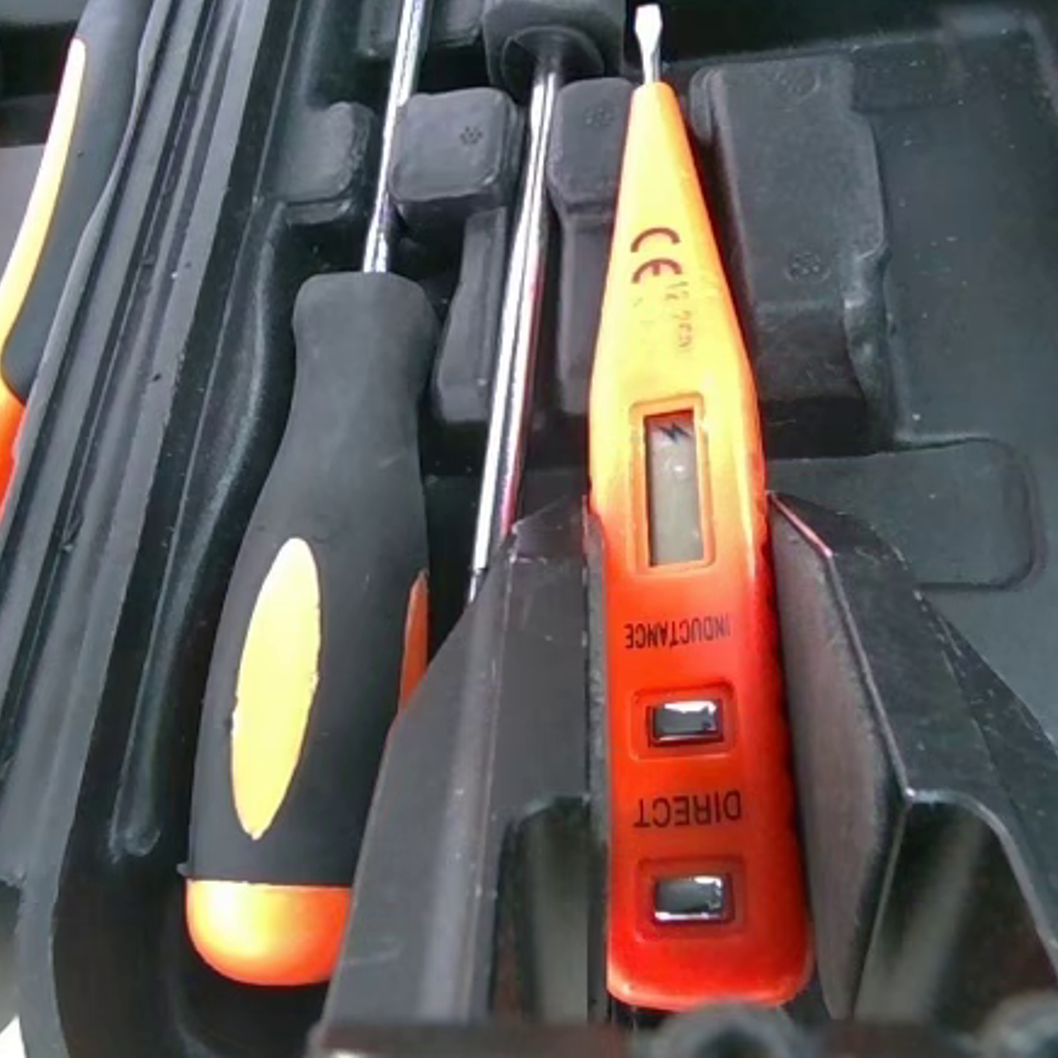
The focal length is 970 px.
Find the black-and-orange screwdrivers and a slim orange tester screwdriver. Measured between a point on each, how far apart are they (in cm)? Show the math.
Black-and-orange screwdrivers: at (326, 670), depth: about 10.2 cm
Slim orange tester screwdriver: at (680, 571), depth: about 8.8 cm
Gap across the image: about 3.8 cm
Depth gap = 10.2 - 8.8 = 1.4 cm
Straight-line distance = sqrt(gap across the image^2 + depth gap^2) = sqrt(3.8^2 + 1.4^2) = 4.0 cm
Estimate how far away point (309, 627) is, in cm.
10.3
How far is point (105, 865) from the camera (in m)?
0.098
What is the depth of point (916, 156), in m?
0.136
